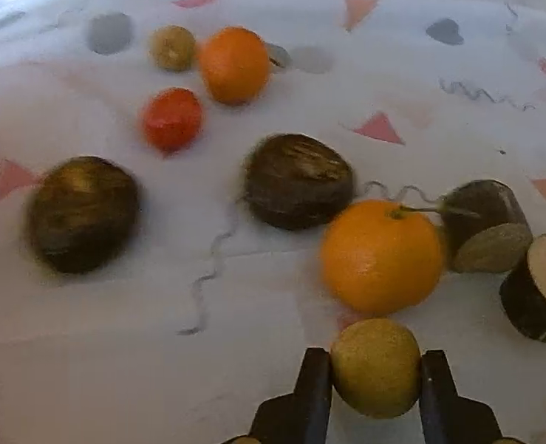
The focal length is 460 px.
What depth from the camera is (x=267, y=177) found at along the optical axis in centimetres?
16.8

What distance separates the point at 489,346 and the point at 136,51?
24.4cm

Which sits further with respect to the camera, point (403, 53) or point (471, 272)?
point (403, 53)

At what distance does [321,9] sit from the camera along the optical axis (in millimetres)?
272

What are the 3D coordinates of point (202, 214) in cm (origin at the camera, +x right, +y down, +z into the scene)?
(-2.8, -0.3, 17.8)

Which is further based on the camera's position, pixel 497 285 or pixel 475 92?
pixel 475 92

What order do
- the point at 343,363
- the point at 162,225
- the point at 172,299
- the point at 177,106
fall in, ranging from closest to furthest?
1. the point at 343,363
2. the point at 172,299
3. the point at 162,225
4. the point at 177,106

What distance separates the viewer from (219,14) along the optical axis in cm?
25.8

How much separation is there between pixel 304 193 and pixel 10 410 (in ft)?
0.422

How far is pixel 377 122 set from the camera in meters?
0.227

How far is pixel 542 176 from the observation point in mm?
208

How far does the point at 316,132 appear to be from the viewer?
21.8 cm

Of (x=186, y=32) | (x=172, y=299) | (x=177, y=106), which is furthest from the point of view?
(x=186, y=32)

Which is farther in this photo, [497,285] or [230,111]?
[230,111]

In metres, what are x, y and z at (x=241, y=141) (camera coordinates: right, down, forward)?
(-0.015, -0.037, 0.209)

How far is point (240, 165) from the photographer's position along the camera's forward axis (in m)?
0.198

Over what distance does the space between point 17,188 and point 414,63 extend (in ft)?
0.784

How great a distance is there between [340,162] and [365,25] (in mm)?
153

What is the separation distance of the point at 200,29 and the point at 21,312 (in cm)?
18.9

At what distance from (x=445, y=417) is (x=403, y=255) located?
0.061m

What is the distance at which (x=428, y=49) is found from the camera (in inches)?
11.13

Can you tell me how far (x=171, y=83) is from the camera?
238 millimetres

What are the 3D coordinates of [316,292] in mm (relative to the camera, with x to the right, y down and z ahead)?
(15, 25, 157)
